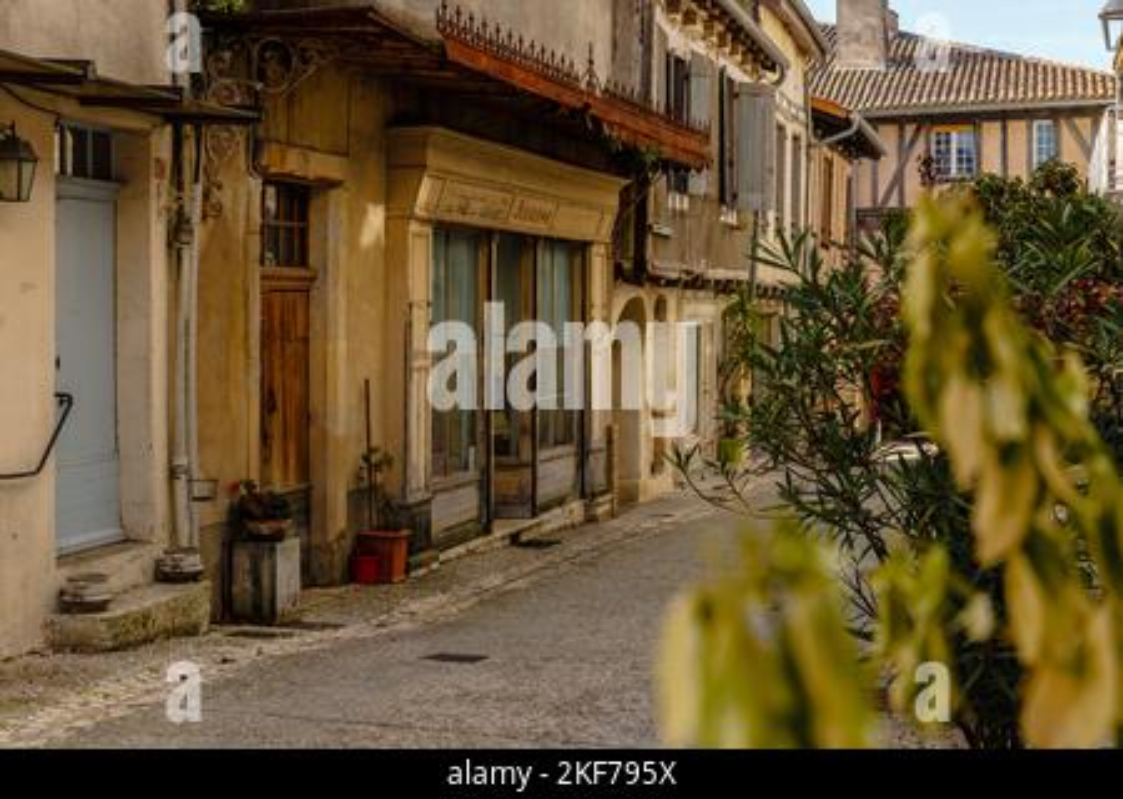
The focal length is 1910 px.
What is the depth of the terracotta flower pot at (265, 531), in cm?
1122.7
